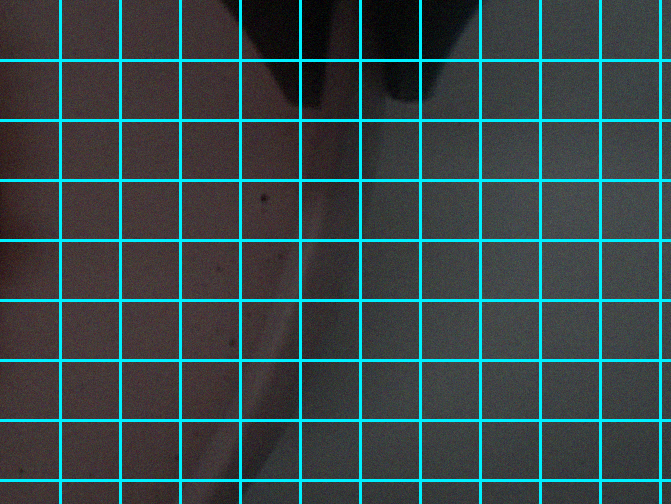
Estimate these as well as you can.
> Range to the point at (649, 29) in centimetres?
19.0 cm.
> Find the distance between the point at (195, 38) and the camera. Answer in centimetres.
13.2 cm.
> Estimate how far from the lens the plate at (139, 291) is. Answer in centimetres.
13.4 cm.
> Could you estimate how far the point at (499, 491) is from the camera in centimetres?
20.1 cm.
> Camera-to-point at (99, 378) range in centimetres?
13.5 cm.
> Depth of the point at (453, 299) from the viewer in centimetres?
20.8 cm.
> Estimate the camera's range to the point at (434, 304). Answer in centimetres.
21.0 cm.
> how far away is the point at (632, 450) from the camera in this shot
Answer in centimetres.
18.8 cm.
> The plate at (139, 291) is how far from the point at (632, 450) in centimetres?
11.7 cm.
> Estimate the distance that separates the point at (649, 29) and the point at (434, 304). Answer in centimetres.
8.0 cm.
